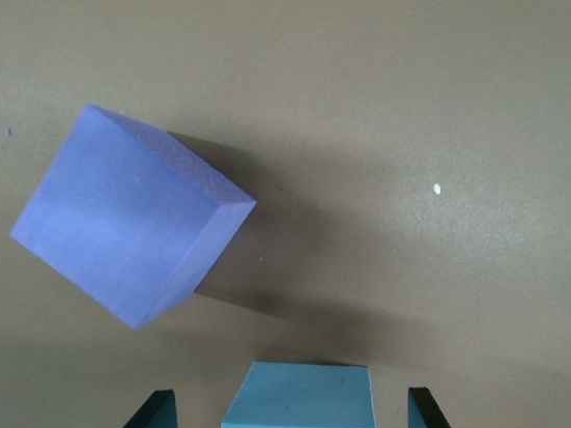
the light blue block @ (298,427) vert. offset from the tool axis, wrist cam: Down 0.9 centimeters
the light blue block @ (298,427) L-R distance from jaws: Right 0.3 centimeters
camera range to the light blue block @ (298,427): 15.8 centimeters
